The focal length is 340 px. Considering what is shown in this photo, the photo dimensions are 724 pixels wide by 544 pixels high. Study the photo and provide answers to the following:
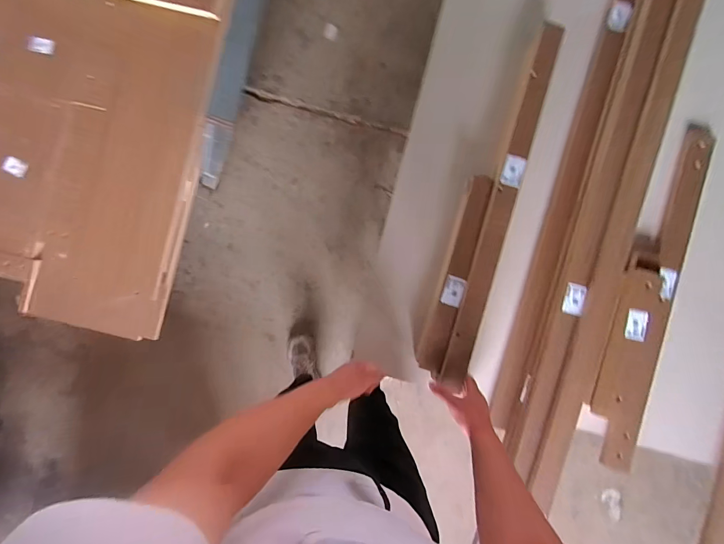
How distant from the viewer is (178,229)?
1018 millimetres

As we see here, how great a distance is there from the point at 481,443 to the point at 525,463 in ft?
0.74

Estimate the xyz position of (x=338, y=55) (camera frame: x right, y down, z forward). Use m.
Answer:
(-0.098, -0.914, 1.464)

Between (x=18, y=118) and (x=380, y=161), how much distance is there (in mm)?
1140

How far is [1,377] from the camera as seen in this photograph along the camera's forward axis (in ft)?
4.85

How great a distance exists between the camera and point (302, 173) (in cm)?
147.1

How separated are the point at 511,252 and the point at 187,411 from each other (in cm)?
136.8

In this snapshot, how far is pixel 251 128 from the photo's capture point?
1.42 meters

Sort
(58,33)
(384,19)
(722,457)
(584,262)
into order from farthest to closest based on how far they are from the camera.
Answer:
(384,19), (58,33), (722,457), (584,262)

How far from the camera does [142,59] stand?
0.97m

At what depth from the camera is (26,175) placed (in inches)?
40.02

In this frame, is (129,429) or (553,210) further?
(129,429)

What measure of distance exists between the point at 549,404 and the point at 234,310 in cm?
119.9

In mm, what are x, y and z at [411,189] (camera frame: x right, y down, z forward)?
(118, -195, 808)

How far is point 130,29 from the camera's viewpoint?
3.209 feet

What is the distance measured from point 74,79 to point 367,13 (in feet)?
3.46

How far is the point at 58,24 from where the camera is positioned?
3.349 feet

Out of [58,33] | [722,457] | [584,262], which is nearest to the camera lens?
[584,262]

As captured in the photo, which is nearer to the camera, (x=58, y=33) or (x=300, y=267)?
(x=58, y=33)

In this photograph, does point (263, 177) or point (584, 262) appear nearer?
point (584, 262)

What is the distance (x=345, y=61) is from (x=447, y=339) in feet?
4.25

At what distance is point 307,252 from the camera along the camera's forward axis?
59.22 inches

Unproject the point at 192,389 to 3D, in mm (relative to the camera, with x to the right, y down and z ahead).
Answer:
(-699, 485, 1421)
